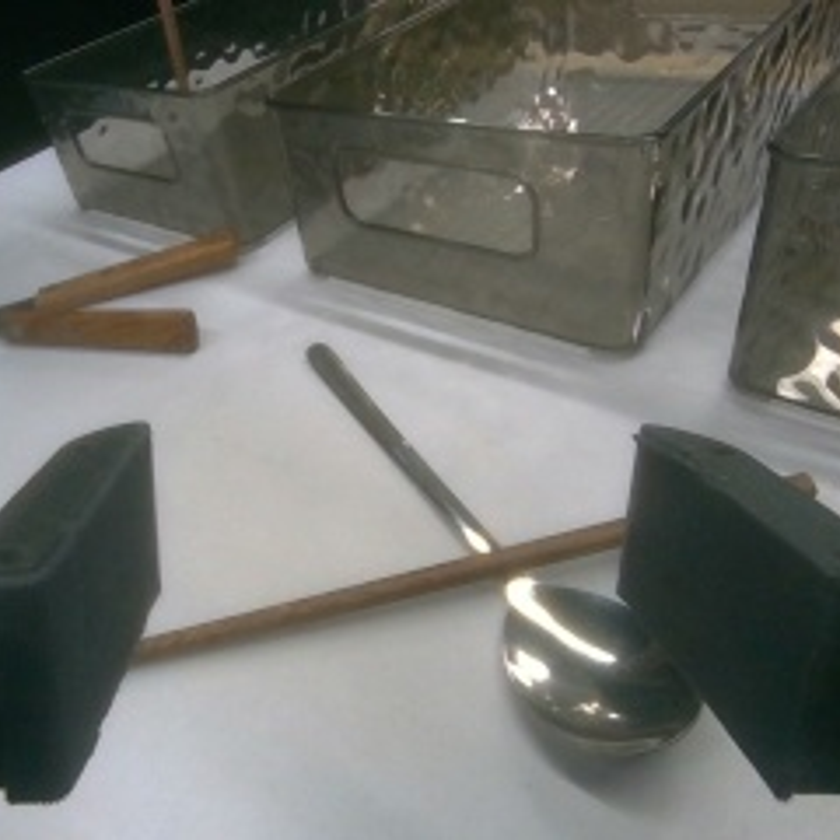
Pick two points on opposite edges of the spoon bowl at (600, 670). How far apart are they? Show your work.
Actual span ≈ 5.0 cm
Edges: (517, 579), (650, 751)
Span in the image = √((650 − 517)² + (751 − 579)²) = 217 px
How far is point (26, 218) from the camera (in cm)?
44.9
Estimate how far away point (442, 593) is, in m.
0.199
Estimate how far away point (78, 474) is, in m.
0.085
